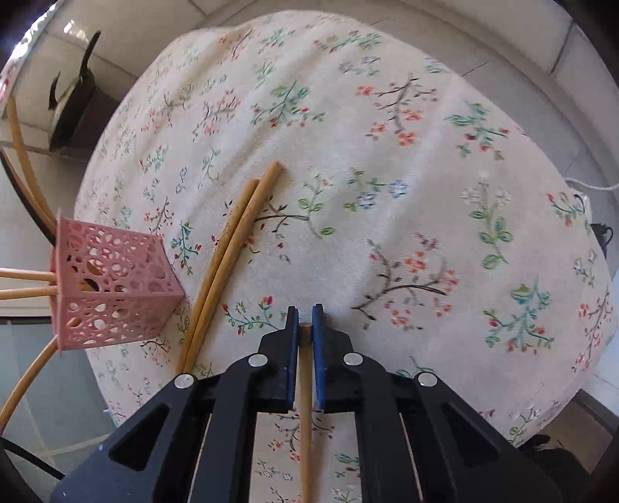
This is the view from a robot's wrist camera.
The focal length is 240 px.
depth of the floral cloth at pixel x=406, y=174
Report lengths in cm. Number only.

11.3

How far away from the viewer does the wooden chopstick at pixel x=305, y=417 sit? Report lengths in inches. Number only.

4.6

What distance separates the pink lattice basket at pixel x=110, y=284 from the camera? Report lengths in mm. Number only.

111

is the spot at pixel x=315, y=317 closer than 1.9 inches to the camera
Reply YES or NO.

NO.

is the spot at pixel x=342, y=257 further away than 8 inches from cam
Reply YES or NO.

NO.

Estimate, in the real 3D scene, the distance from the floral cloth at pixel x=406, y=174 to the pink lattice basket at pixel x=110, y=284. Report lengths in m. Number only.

0.186

